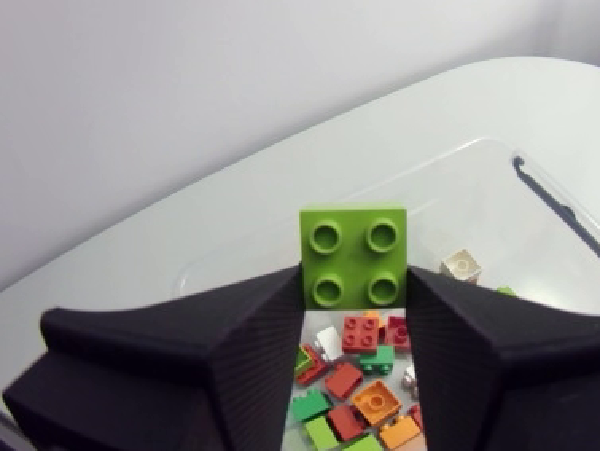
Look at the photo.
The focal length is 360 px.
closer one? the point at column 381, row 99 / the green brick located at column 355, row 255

the green brick located at column 355, row 255

